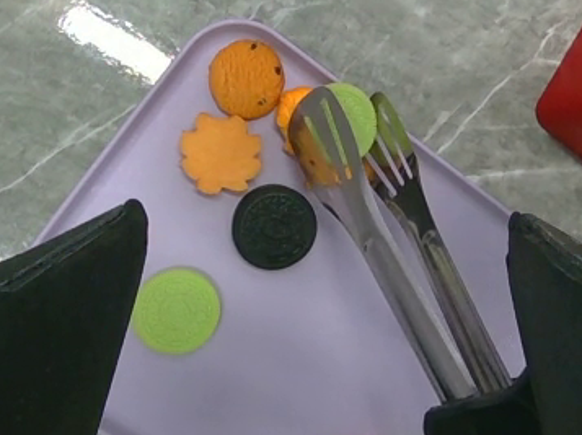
To crop the green cookie out of this picture while leaving the green disc near x=175, y=311 in, which edge, left or right, should the crop come from?
Answer: right
If pixel rows were numbered from the bottom of the photo upward, which of the black disc near x=274, y=225 or the orange flower near x=219, y=155 would sit on a higher-numbered row?
Answer: the orange flower
If this photo were flipped top to bottom, would the green disc near x=175, y=311 appear to the left or right of the green cookie?
Answer: left
